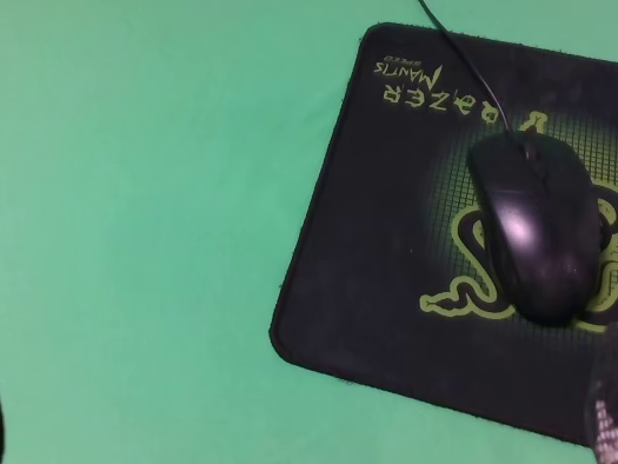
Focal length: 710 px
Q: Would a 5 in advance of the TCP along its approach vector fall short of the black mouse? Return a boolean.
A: true
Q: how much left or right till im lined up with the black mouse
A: Best guess: 5.4 in to the right.
